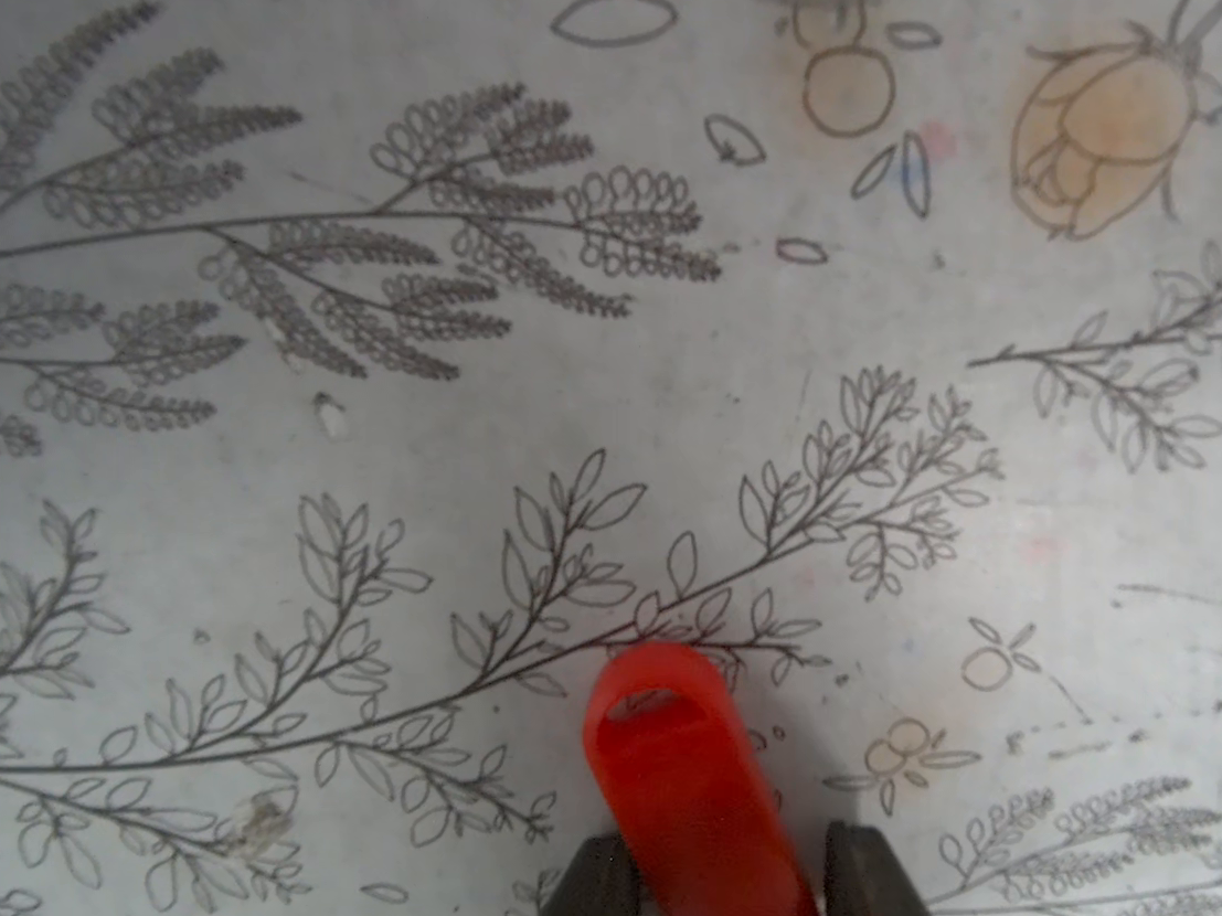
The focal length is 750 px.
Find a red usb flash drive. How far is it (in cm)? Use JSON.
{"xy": [667, 746], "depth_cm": 8.0}
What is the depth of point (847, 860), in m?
0.086
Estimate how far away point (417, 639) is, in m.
0.082
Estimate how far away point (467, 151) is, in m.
0.069
